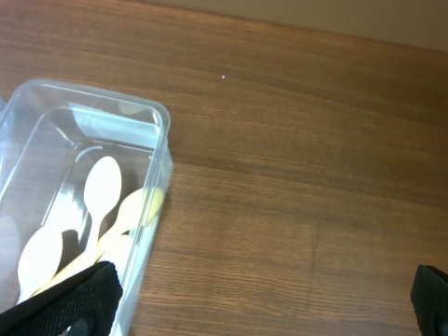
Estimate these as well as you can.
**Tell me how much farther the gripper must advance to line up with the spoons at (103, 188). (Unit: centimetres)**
20.3 centimetres

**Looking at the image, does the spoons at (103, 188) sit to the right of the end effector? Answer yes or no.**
no

